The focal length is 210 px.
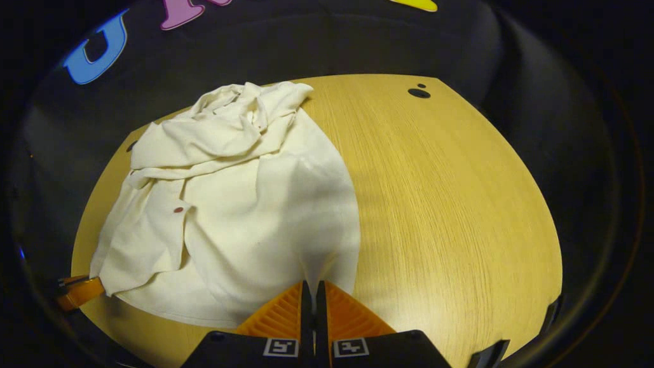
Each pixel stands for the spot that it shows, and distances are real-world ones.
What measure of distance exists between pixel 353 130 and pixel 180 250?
1.047ft

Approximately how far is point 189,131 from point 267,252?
0.916ft

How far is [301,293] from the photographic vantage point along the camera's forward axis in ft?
0.393

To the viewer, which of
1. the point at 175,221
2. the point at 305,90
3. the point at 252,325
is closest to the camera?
the point at 252,325

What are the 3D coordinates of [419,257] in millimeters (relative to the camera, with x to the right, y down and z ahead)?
(99, 85, 187)

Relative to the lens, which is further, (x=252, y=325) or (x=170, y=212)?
(x=170, y=212)

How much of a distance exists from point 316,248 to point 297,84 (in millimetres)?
361

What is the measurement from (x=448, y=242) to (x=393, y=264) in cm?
7.4

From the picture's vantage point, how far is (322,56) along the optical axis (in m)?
0.436

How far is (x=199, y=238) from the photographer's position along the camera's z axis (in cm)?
20.0

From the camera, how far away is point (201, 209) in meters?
0.238

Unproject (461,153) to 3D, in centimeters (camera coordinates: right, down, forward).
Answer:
(22.2, -6.2, 27.9)

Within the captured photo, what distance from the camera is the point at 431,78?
0.490 metres

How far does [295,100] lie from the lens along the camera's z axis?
13.45 inches

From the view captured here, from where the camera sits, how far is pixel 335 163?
26.7cm

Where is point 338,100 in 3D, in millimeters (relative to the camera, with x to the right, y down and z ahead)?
(27, -203, 400)

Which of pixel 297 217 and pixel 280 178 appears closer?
pixel 297 217

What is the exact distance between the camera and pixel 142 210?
0.241 meters

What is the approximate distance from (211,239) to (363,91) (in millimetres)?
446

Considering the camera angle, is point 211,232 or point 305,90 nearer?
point 211,232

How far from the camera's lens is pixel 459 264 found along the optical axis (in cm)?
17.4

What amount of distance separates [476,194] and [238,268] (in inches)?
12.63

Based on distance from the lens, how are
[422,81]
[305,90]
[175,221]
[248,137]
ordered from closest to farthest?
[175,221]
[248,137]
[305,90]
[422,81]
